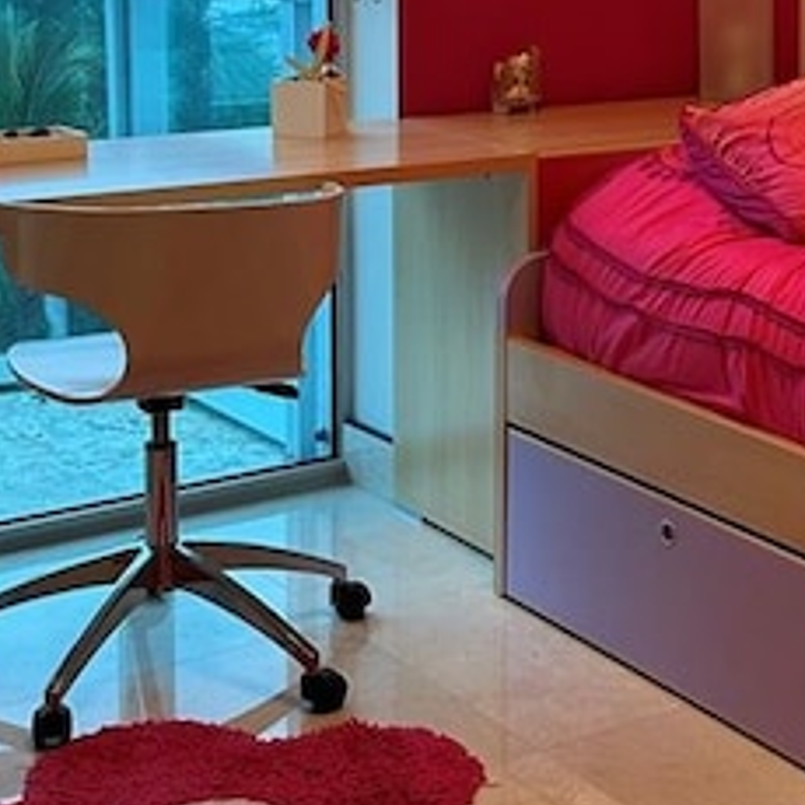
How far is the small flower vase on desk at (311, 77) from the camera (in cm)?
380.5
